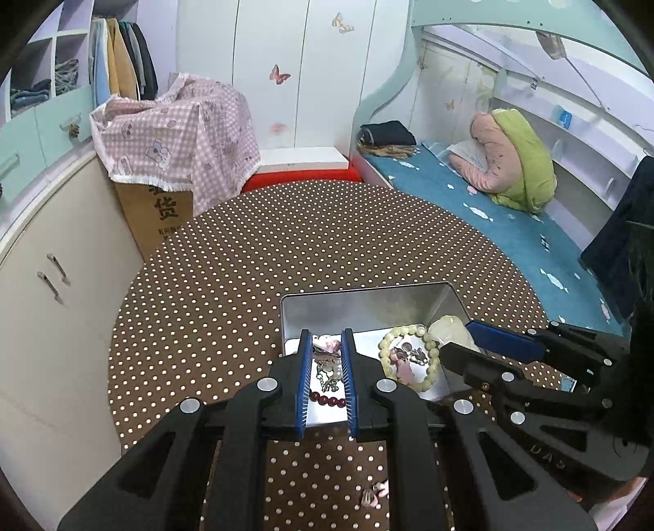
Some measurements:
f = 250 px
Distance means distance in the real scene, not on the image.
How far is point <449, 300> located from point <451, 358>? 3.3 inches
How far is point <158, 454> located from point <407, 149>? 66.7 inches
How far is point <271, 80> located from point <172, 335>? 61.1 inches
